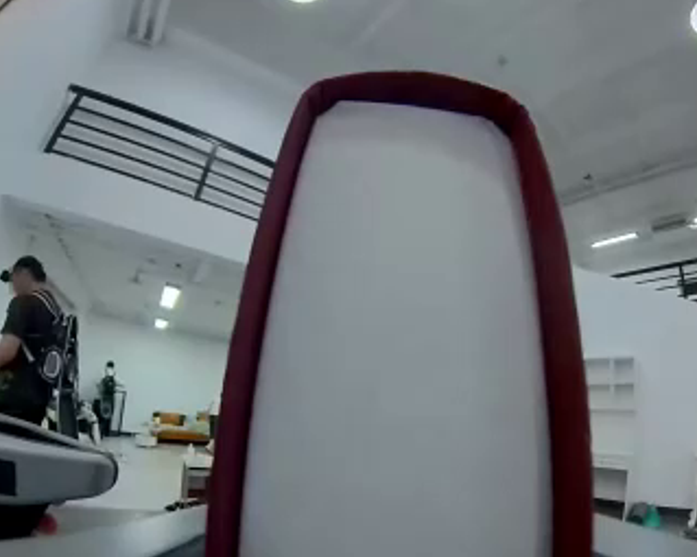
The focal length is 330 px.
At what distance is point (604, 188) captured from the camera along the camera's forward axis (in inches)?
215.33

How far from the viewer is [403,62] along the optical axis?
4307 millimetres

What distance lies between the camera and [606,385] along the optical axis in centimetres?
304.5

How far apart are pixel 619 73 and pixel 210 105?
5287 mm

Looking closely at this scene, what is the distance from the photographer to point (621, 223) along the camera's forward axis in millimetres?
6155

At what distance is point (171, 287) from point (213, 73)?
2.62 metres

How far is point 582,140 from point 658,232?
338.1 cm

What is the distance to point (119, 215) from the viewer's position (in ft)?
8.58

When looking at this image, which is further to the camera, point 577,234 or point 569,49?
point 577,234

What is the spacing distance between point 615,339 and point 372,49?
491.6 centimetres

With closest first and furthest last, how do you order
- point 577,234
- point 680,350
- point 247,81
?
point 680,350 < point 247,81 < point 577,234

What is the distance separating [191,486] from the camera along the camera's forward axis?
2499mm

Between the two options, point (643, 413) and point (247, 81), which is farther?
point (247, 81)

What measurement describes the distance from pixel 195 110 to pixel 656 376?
5928 mm

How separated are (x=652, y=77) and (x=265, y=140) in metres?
5.28

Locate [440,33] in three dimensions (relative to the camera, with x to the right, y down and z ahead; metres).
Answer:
(1.096, -3.227, 3.794)

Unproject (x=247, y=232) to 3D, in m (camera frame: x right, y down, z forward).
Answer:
(-0.972, -0.454, 3.194)

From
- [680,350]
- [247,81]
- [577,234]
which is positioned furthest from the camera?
[577,234]

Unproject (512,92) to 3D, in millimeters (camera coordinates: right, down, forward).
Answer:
(2333, -2840, 4328)

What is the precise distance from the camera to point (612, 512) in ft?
7.72

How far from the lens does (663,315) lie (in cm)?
279.5

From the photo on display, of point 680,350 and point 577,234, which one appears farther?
point 577,234

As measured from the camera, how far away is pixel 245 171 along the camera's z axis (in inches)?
137.34
